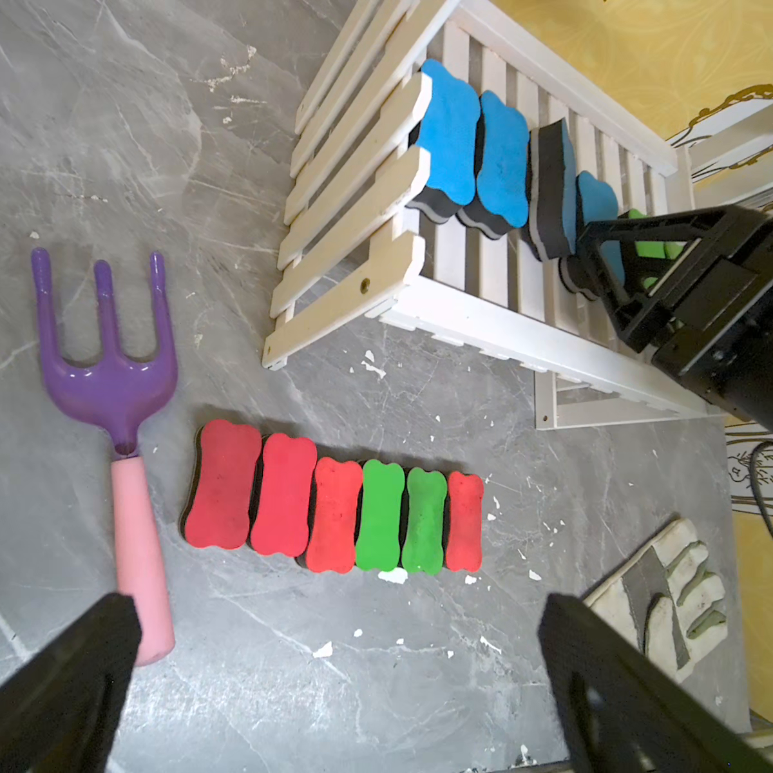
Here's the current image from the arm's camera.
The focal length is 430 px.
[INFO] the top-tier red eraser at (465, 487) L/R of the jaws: right
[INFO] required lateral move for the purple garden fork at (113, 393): left
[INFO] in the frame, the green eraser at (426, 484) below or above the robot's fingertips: above
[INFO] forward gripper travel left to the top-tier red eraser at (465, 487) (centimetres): 21.2
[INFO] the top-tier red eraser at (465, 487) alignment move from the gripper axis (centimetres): 10.8 right, 14.6 down
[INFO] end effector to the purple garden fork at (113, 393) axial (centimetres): 15.9
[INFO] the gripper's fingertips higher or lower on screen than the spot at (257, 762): higher
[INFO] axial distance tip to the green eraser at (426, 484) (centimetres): 19.9
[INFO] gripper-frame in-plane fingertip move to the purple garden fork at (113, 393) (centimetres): 12.9 left, 3.5 down
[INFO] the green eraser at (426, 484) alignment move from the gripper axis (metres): 0.073 right, 0.133 down
